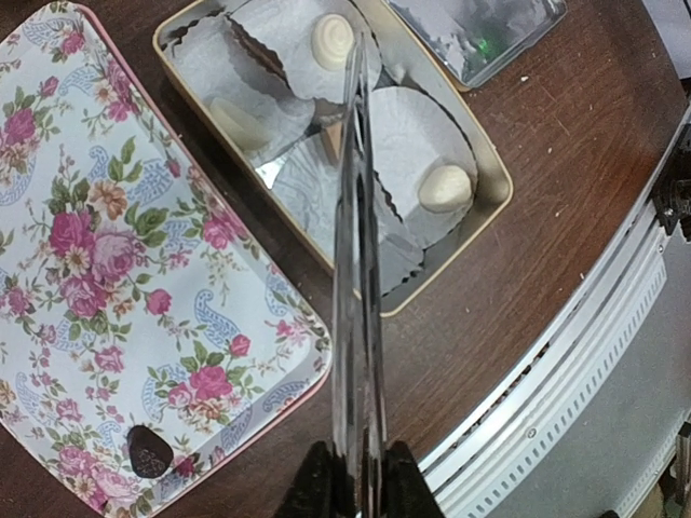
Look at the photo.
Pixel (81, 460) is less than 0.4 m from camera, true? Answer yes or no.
yes
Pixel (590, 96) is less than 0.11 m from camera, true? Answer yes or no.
no
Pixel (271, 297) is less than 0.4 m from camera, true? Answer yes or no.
yes
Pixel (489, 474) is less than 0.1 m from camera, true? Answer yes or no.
no
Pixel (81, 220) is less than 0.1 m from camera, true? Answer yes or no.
no
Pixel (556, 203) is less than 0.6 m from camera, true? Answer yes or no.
yes
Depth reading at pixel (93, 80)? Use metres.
0.158
